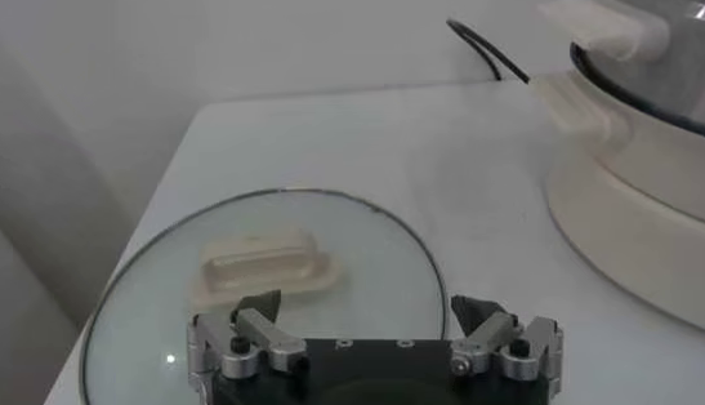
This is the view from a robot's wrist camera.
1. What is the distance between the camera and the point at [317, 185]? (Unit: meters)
0.468 meters
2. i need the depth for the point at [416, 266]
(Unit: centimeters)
36.7 centimeters
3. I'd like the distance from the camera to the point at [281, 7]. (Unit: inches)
21.8 inches
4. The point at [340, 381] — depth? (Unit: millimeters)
142 millimeters
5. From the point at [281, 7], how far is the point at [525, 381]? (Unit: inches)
21.2 inches
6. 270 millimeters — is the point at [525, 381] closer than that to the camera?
yes
